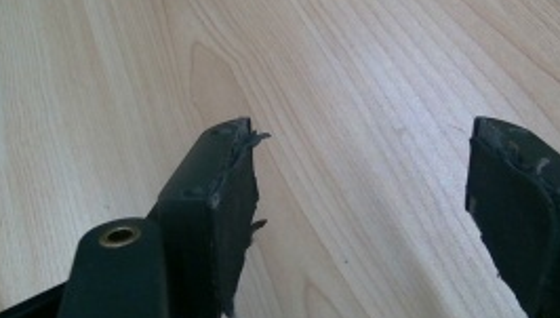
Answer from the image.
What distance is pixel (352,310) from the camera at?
16.2 cm
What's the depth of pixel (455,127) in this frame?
17.6 cm
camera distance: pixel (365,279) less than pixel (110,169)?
yes
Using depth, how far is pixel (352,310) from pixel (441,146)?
7.0 cm
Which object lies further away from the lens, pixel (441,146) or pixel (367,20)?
pixel (367,20)
